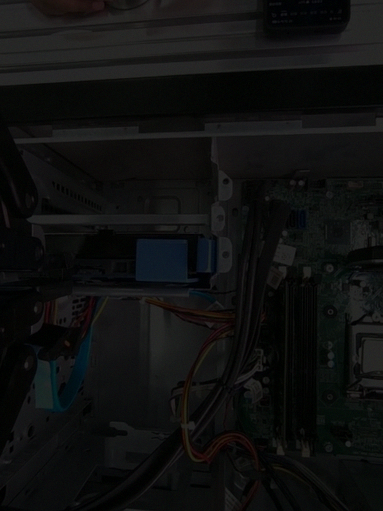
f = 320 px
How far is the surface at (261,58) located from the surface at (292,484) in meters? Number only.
0.407
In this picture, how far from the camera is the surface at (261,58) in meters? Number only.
0.315
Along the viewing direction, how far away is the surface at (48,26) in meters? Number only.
0.342
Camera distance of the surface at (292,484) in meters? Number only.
0.280
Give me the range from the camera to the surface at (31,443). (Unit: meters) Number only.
0.222
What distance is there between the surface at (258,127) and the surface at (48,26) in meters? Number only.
0.332
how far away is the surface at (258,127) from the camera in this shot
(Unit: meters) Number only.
0.145
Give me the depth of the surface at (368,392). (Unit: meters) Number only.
0.269
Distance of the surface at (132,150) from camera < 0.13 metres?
No.
